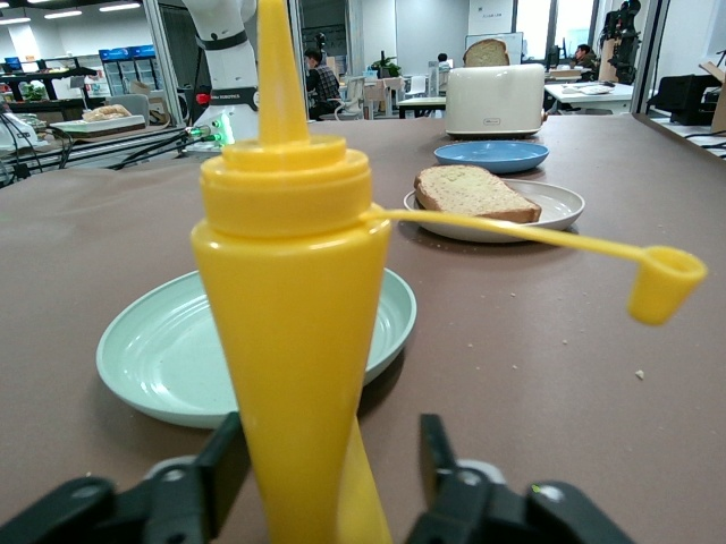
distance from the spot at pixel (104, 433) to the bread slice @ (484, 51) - 1.20 m
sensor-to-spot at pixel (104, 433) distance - 0.23 m
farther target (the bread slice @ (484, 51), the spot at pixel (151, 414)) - the bread slice @ (484, 51)
